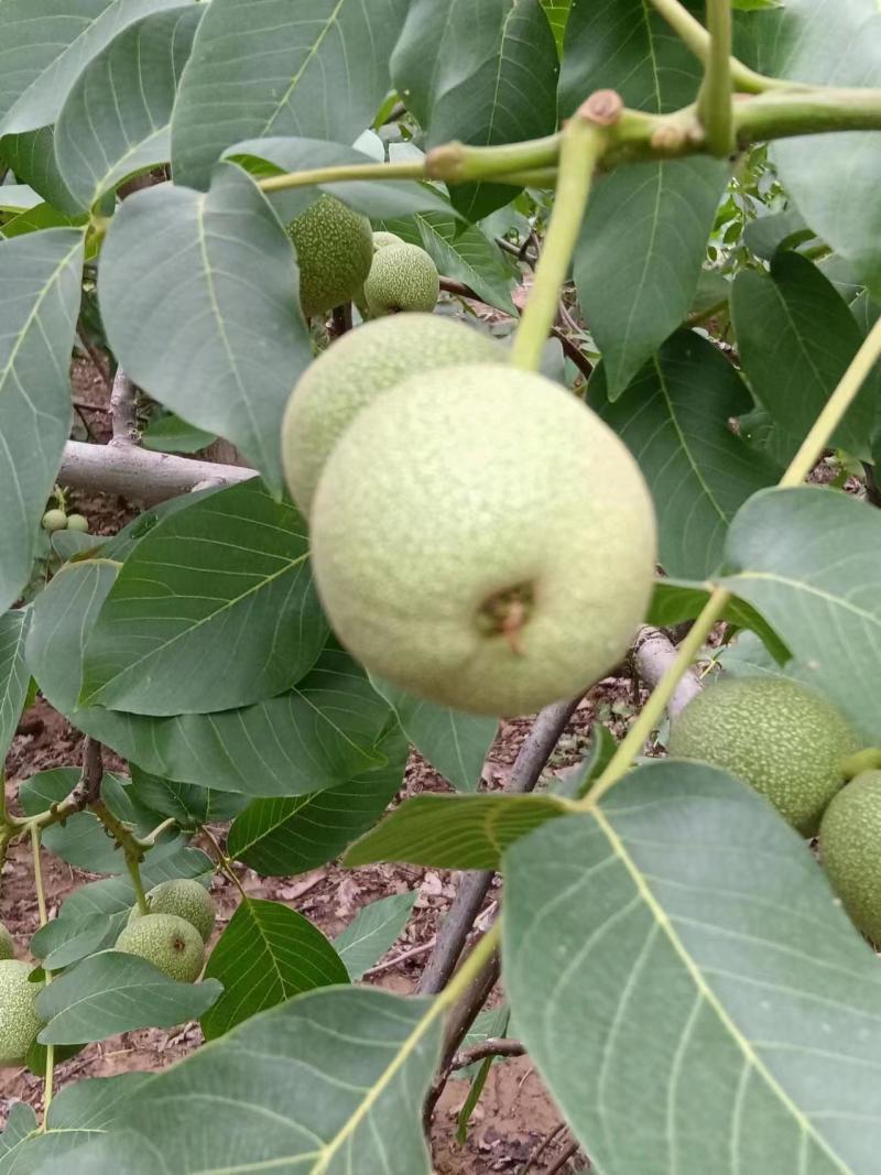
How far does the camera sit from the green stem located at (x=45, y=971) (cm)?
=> 72.1
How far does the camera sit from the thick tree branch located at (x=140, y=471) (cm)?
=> 77.1
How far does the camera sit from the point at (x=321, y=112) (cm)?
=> 52.6
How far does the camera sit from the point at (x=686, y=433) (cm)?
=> 57.7
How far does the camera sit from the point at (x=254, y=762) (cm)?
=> 60.8
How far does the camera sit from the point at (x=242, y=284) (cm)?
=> 47.1
